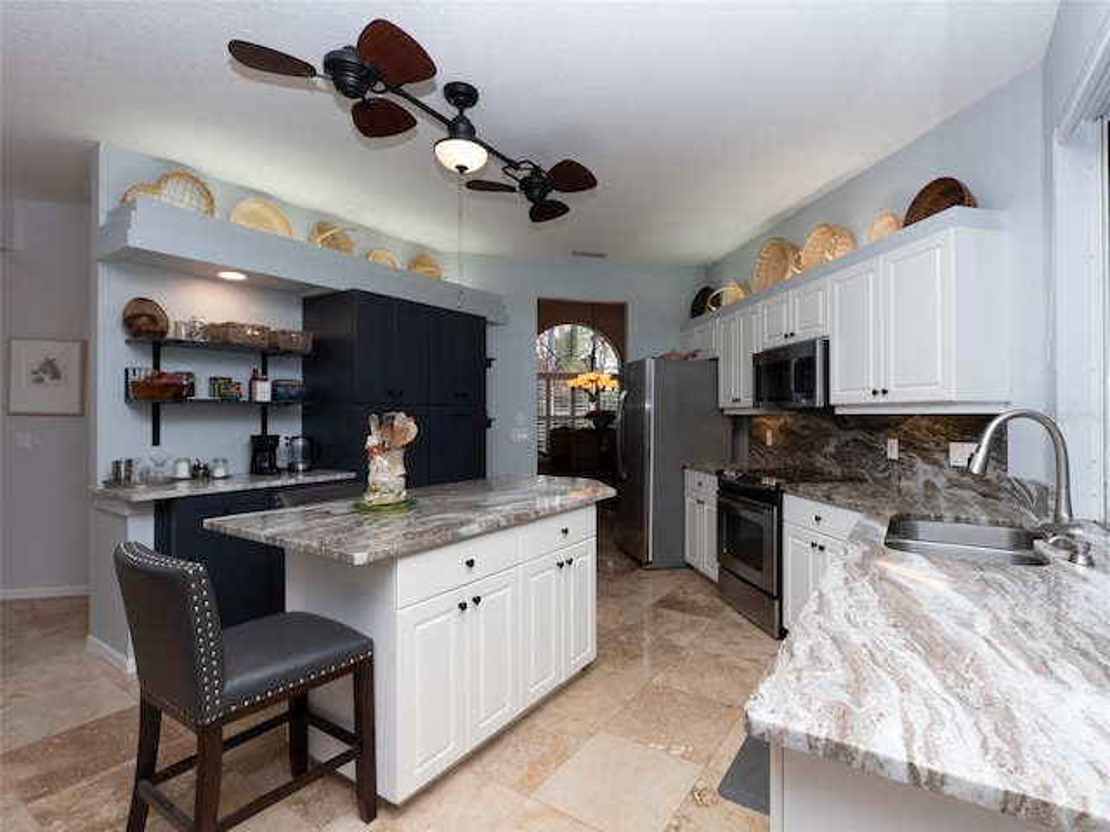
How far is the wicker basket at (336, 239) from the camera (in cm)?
405.9
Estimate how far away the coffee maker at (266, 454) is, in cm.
368.8
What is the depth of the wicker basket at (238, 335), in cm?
344.9
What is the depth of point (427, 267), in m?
4.836
